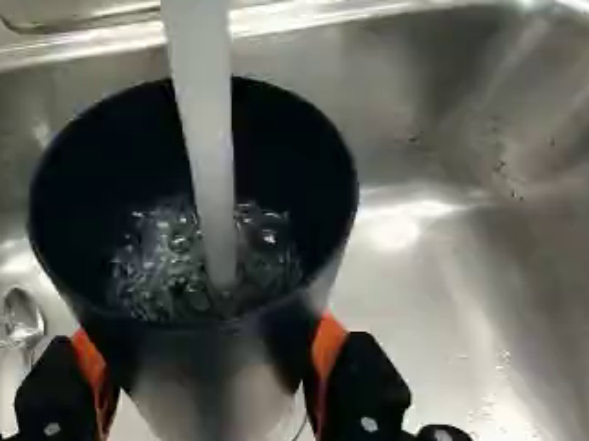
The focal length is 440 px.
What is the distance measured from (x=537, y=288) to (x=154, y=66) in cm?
36.6

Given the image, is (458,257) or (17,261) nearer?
(17,261)

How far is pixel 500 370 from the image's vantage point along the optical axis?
0.416 metres

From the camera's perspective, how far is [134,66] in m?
0.282

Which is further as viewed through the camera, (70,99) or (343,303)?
(343,303)

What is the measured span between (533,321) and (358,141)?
215 mm

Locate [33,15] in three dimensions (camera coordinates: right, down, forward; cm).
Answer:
(-17.1, -13.6, 26.5)

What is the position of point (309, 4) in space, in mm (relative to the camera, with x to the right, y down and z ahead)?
(8, -139, 295)

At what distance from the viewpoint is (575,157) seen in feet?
1.228

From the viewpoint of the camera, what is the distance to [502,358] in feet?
1.375

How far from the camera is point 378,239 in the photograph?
1.525ft

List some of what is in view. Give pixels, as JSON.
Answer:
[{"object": "stream", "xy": [203, 110]}]

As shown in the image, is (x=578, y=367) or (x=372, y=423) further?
(x=578, y=367)

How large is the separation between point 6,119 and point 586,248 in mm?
451

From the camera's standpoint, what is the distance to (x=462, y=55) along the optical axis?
34.9cm

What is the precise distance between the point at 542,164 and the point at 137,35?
335mm

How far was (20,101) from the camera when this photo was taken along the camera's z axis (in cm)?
27.8

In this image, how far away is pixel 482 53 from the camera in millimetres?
349
